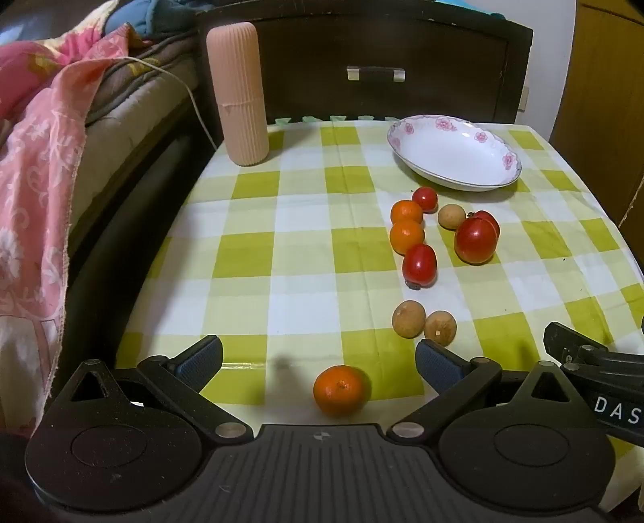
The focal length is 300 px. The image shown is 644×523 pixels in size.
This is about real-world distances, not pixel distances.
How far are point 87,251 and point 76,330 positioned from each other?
71mm

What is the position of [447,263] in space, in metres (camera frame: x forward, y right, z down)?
(0.269, 0.120, -0.008)

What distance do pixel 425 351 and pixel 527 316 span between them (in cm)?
17.2

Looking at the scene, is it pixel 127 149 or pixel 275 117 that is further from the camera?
pixel 275 117

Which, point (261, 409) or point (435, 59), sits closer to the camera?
point (261, 409)

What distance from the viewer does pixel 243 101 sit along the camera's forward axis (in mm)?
304

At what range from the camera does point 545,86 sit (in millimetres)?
653

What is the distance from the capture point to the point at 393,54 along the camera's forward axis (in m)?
0.373

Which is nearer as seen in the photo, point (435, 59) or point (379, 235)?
point (379, 235)

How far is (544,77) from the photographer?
24.78 inches

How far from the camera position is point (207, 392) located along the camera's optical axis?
0.646 feet

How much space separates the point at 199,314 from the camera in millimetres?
239

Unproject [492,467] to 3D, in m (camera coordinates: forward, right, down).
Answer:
(0.042, 0.033, 0.038)

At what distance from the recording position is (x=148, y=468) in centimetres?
4.2

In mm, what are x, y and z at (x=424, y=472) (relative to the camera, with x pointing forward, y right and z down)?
(45, 20, 38)

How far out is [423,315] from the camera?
21.6 cm

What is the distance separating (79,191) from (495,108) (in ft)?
2.022

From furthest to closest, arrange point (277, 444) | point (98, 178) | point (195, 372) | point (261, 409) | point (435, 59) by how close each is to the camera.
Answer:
point (435, 59), point (98, 178), point (261, 409), point (195, 372), point (277, 444)

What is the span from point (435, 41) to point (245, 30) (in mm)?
299

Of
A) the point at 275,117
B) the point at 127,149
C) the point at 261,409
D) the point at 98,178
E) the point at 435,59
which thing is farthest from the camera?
the point at 275,117

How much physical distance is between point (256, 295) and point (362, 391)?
0.123 metres

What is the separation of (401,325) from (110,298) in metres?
0.251

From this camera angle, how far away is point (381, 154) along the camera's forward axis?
38.7 cm
